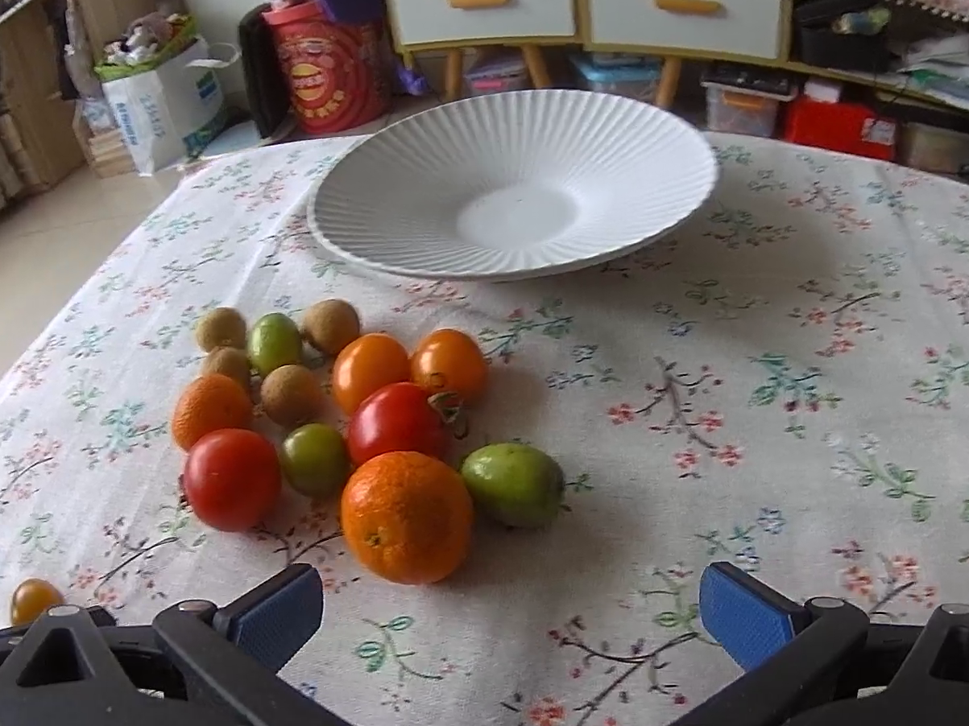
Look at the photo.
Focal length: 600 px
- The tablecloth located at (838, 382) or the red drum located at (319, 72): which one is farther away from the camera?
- The red drum
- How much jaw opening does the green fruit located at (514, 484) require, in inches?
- About 1.4 inches
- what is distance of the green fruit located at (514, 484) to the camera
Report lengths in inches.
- About 7.3 inches
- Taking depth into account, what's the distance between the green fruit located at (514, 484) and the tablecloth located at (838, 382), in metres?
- About 0.148 metres
